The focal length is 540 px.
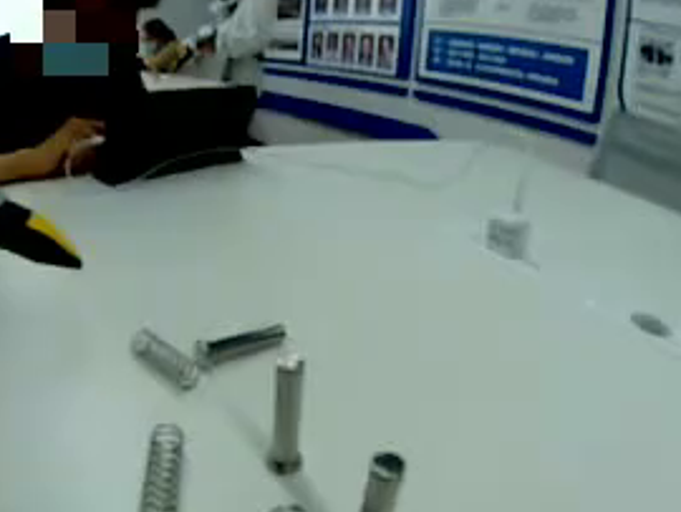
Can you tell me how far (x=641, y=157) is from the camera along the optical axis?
68.59 inches

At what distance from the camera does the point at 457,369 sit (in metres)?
0.318

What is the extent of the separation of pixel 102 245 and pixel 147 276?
0.085 metres

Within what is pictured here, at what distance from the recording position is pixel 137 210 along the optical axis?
548mm

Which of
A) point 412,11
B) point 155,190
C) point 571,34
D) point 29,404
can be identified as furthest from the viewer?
point 412,11

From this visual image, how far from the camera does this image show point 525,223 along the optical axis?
0.502m

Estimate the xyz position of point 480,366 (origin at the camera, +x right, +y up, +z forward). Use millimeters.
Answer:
(89, -69, 323)

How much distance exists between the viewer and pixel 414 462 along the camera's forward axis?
0.238 meters

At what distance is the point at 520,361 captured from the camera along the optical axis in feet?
1.094

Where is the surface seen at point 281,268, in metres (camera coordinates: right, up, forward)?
(-0.049, -0.010, 0.436)

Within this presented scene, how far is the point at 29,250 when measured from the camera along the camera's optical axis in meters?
0.300

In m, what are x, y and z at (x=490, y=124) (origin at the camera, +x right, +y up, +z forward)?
(0.774, 0.681, 2.609)

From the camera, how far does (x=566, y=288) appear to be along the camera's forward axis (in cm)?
45.5

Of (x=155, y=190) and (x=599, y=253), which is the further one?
(x=155, y=190)

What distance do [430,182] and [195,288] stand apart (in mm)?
477

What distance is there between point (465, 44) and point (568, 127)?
29.71 inches

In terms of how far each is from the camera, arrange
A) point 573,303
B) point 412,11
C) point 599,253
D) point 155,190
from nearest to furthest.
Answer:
point 573,303
point 599,253
point 155,190
point 412,11

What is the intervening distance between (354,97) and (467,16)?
1106 millimetres

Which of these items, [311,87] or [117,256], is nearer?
[117,256]

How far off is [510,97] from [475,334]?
2.378 meters

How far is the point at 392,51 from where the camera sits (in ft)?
10.123

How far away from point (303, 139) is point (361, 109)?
77.5 cm

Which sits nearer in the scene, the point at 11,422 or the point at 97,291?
the point at 11,422
